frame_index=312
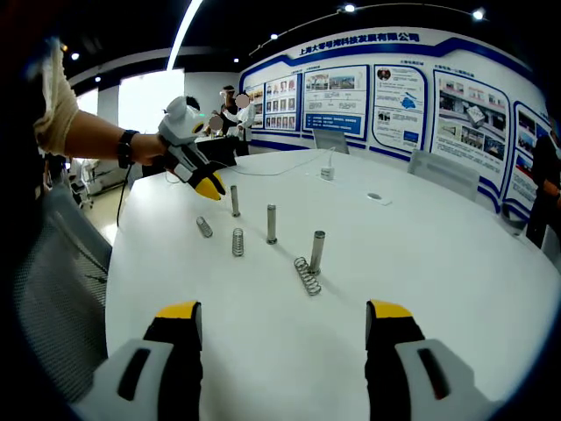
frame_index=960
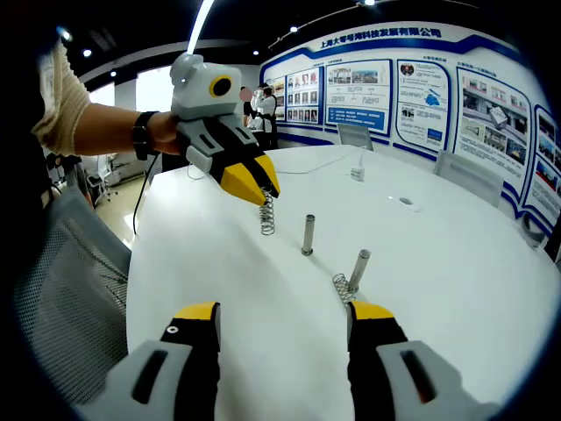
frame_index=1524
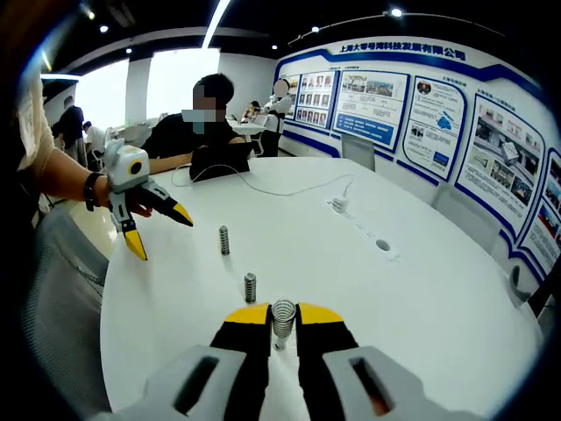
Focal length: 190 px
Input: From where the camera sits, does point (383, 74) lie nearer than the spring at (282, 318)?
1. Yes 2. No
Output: 2. No
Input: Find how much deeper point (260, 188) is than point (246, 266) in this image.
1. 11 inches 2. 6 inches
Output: 1. 11 inches
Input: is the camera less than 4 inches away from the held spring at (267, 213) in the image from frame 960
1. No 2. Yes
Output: 1. No
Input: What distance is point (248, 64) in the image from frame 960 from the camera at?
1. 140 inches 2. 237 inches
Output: 1. 140 inches
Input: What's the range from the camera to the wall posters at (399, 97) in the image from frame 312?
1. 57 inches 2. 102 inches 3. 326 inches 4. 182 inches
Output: 1. 57 inches
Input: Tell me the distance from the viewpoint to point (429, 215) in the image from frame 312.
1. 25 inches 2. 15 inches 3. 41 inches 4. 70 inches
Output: 2. 15 inches
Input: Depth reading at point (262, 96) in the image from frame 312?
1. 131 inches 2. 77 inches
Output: 1. 131 inches
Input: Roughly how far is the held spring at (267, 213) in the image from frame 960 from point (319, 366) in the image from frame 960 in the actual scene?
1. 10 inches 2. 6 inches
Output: 2. 6 inches
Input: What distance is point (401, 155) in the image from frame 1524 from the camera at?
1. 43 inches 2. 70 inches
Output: 2. 70 inches
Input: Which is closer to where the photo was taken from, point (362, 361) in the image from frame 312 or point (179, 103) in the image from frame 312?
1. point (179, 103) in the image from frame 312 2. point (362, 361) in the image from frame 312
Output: 2. point (362, 361) in the image from frame 312
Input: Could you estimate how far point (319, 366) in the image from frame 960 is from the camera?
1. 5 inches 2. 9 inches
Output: 1. 5 inches
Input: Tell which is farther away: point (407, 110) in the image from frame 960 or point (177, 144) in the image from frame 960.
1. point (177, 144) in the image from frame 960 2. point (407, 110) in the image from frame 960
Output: 2. point (407, 110) in the image from frame 960
